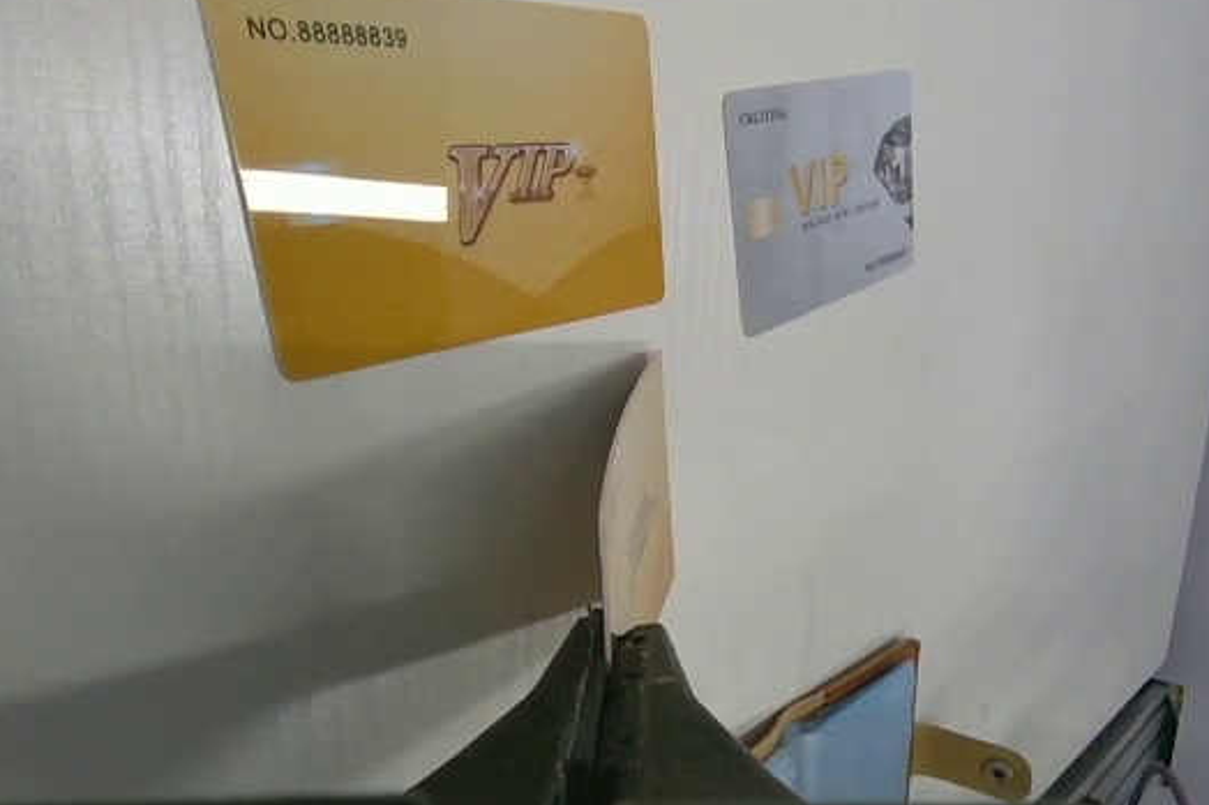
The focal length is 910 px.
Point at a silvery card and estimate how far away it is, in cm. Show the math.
Position in the image: (817, 148)
Edge pixels: (815, 80), (835, 299)
Apparent size = sqrt((835 - 815)^2 + (299 - 80)^2) = 220 px
True size ≈ 5.3 cm
Distance from the camera = focal length * true size / apparent size = 910 * 5.3 / 220 = 21.9 cm
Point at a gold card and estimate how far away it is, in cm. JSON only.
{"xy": [444, 151], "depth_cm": 14.5}
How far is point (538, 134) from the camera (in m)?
0.158
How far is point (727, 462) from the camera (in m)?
0.218
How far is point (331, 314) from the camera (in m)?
0.135
